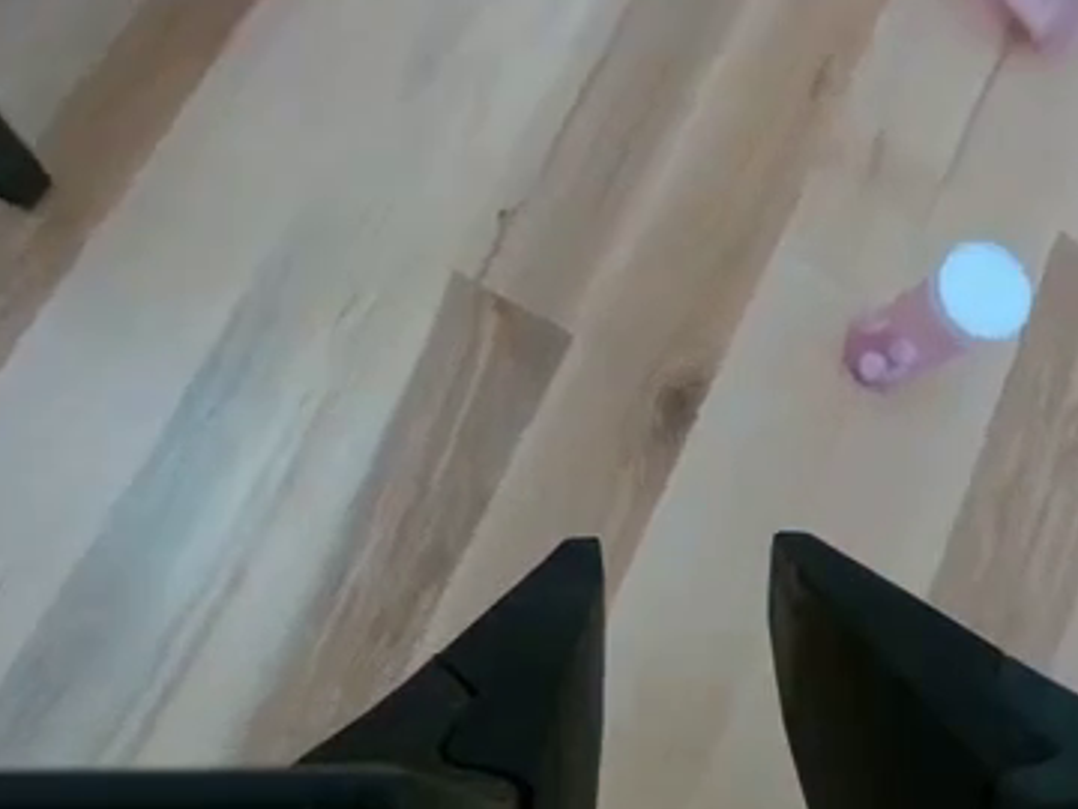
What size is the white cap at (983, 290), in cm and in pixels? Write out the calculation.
Actual span ~ 2.6 cm
Endpoints: (983, 244), (983, 340)
Apparent span = 340 - 244 = 96 px
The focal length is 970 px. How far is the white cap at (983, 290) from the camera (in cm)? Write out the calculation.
Depth = focal length * actual span / apparent span = 970 * 2.6 / 96 = 26.3 cm
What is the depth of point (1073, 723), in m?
0.064
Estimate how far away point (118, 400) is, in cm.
25.9
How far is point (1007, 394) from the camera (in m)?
0.314
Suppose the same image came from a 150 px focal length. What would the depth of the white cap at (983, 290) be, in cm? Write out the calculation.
Depth = focal length * actual span / apparent span = 150 * 2.6 / 96 = 4.1 cm
